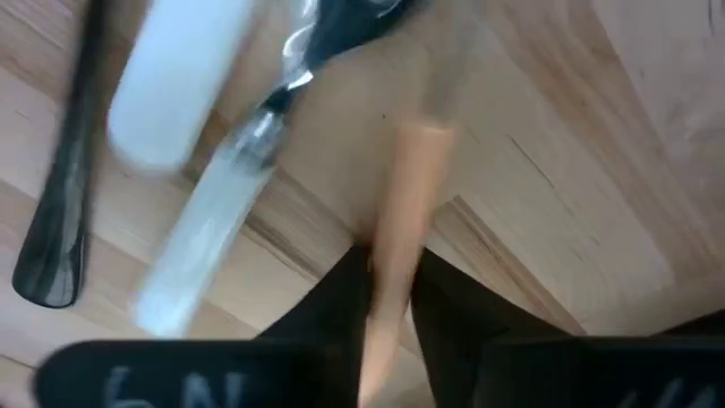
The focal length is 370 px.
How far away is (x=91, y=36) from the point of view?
0.072m

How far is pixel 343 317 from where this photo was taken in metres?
0.065

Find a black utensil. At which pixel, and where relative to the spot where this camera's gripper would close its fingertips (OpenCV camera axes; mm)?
(68, 170), offset (-82, -26, -19)

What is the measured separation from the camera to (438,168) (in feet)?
0.277

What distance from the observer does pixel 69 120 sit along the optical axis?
8.2 cm

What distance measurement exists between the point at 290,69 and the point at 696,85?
8.3cm

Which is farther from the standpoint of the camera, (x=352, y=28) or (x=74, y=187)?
(x=74, y=187)

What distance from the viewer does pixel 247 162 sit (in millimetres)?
87

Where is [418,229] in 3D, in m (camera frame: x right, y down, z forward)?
(0.014, 0.006, 0.092)

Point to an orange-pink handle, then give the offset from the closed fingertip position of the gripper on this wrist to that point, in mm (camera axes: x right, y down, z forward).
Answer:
[404,221], offset (0, -14, -19)

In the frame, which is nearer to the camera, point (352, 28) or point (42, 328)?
point (352, 28)

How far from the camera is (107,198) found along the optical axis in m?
0.095

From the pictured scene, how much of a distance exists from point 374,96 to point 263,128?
0.084 ft

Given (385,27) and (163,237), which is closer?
(385,27)

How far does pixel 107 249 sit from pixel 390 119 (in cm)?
8.9

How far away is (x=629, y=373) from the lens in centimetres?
3.6

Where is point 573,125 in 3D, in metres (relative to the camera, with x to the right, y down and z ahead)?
(0.046, -0.017, 0.081)

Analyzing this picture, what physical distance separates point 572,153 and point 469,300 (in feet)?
0.140

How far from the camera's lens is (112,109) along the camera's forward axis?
0.261 ft
